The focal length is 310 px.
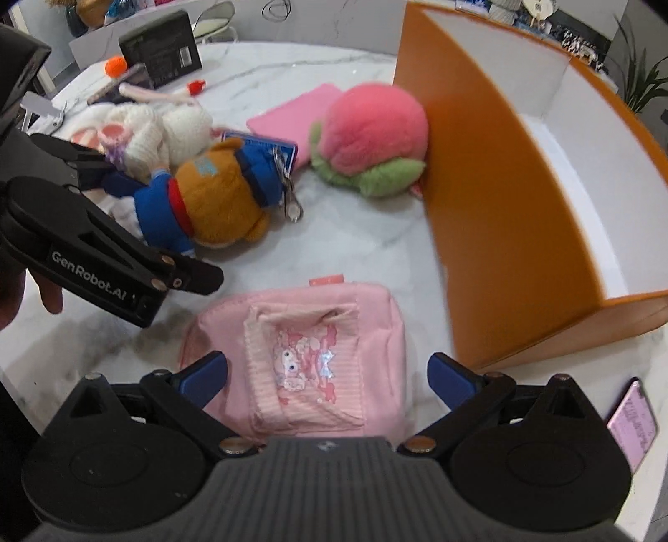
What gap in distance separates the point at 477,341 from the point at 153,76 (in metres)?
0.479

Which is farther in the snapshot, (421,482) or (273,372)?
(273,372)

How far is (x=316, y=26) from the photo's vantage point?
3.490ft

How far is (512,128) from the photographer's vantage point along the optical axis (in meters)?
0.107

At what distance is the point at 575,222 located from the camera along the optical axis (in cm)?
8.0

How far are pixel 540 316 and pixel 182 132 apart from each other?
275mm

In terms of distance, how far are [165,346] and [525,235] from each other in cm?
21.2

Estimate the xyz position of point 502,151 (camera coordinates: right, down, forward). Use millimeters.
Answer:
(79, -59, 118)

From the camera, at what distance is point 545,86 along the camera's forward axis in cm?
25.0

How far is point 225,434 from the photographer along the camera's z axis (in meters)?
0.060

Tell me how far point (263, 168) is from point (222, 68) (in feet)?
0.971

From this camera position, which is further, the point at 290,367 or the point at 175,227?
the point at 175,227

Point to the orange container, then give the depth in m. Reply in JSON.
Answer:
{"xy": [501, 200], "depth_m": 0.125}

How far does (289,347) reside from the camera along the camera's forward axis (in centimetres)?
15.3

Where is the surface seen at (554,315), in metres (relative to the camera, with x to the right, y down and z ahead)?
(0.081, 0.012, 0.092)

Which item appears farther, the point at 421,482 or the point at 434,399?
the point at 434,399

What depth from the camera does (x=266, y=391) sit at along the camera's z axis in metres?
0.137

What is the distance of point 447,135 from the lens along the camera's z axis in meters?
0.172
